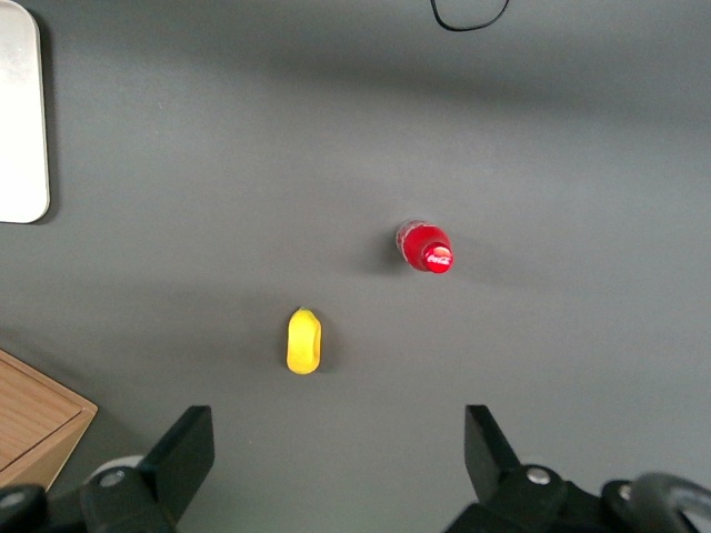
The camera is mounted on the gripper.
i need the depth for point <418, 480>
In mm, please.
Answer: 677 millimeters
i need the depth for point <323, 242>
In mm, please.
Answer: 591 millimeters
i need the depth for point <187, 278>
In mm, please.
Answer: 591 millimeters
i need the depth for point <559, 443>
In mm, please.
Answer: 679 millimeters
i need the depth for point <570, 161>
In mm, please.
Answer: 587 millimeters
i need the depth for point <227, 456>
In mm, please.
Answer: 662 millimeters
